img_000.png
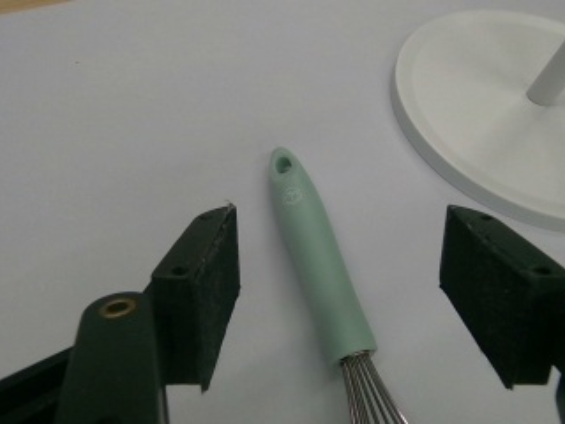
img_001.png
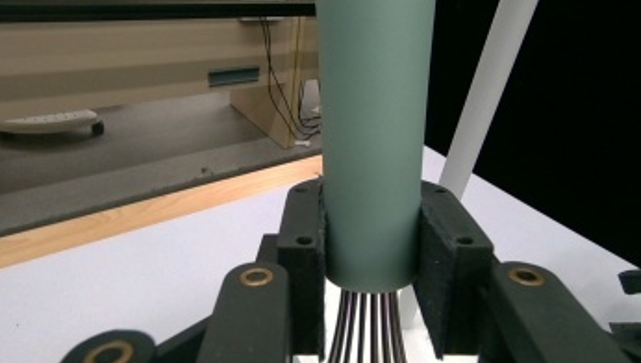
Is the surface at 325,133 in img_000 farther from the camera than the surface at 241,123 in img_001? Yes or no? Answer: No.
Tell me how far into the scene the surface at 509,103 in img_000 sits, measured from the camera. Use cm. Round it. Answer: 27 centimeters.
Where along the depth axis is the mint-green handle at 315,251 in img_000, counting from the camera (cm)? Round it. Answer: 18 centimeters.
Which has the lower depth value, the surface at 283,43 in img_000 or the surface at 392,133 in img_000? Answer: The surface at 392,133 in img_000.
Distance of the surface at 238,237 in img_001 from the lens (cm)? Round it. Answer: 46 centimeters.
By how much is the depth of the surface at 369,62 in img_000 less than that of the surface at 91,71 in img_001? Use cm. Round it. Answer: 97 centimeters.
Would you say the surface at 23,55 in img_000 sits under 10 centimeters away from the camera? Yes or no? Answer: No.
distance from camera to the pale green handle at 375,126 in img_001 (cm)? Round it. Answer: 8 centimeters.
